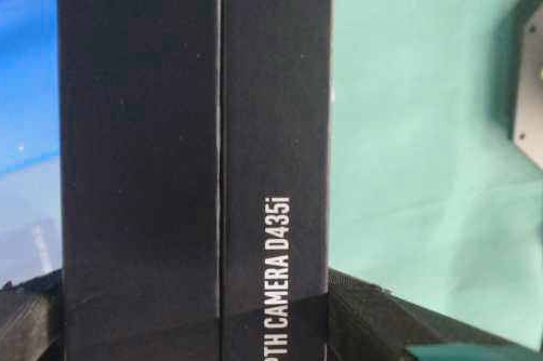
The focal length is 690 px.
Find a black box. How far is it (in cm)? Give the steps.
Location: (275, 40)
Opposite edges: (223, 243), (326, 244)
Size in pixels = sqrt((326 - 223)**2 + (244 - 243)**2) = 103 px
True size ~ 1.9 cm
Depth = focal length * true size / size in pixels = 690 * 1.9 / 103 = 12.7 cm
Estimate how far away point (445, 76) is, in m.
0.494
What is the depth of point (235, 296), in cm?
13.1
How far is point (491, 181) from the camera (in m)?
0.550
